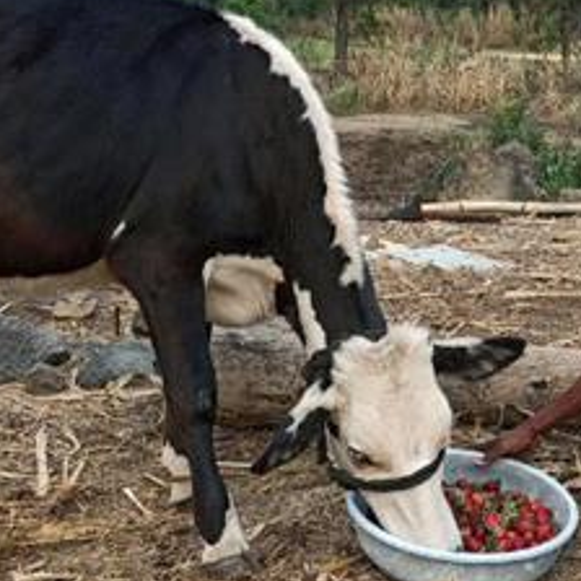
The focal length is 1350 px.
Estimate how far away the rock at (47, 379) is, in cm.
540.6
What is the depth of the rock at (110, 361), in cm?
550.4
